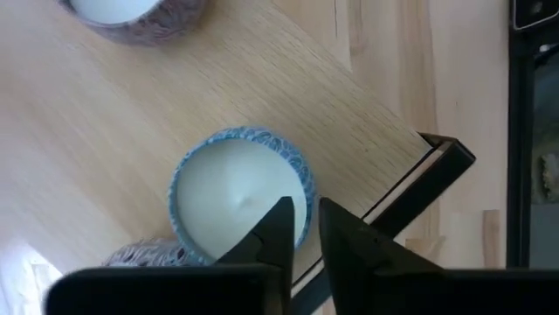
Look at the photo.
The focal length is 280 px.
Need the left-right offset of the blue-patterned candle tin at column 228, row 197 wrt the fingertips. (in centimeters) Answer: Left 3.2 cm
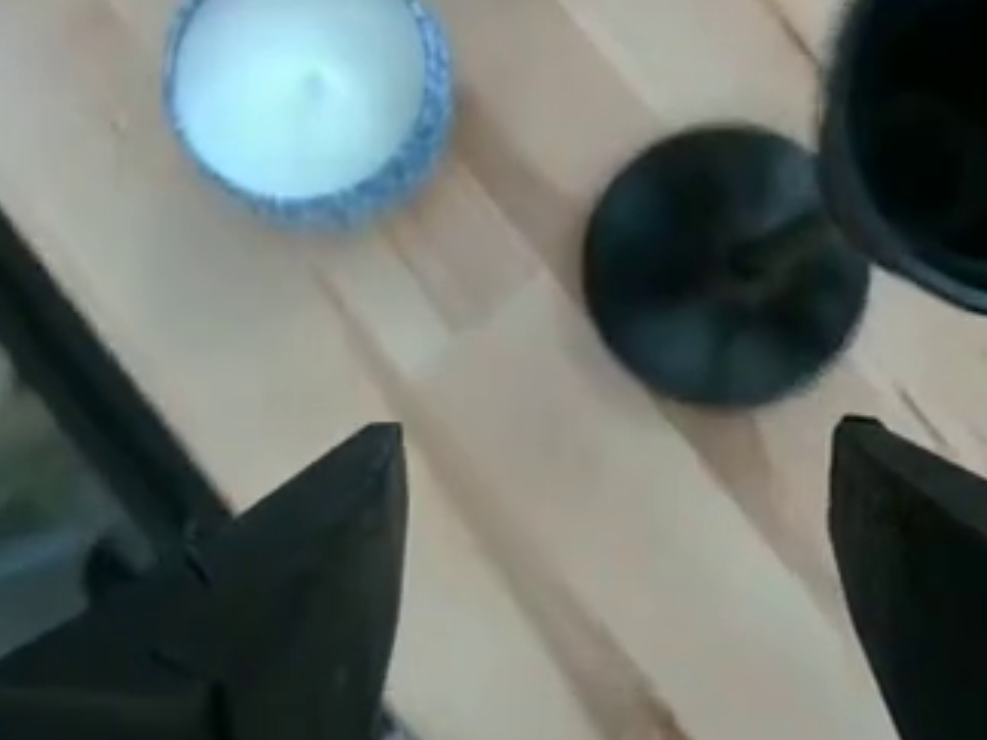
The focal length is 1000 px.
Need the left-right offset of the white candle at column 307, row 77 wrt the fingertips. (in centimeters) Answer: Left 6.2 cm
